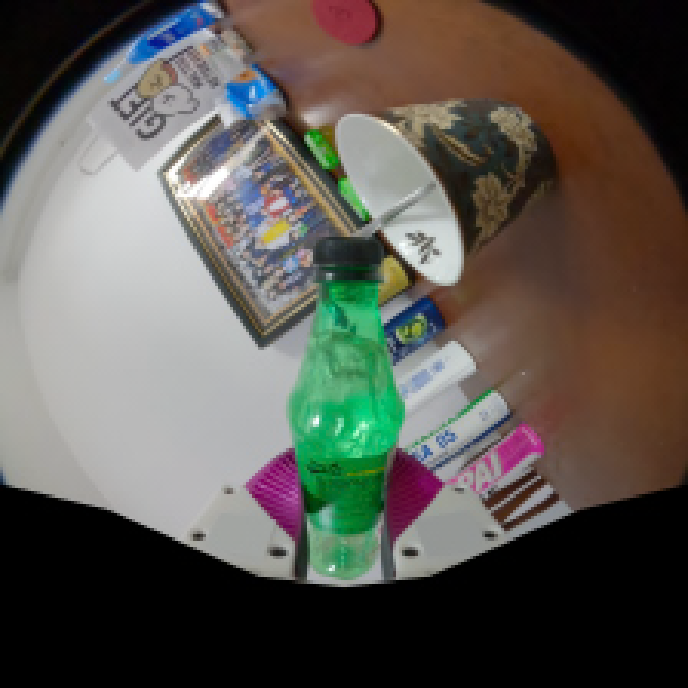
What is the depth value of the surface at (244,360), in mm?

It's 666 mm away.

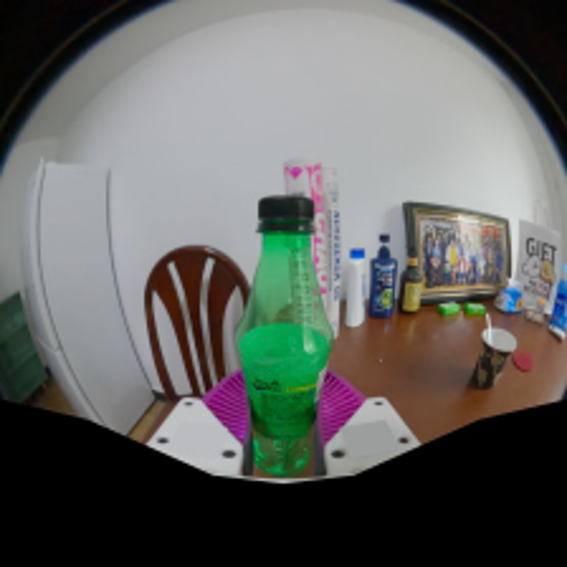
What is the depth value of the surface at (251,163), in mm?

It's 715 mm away.

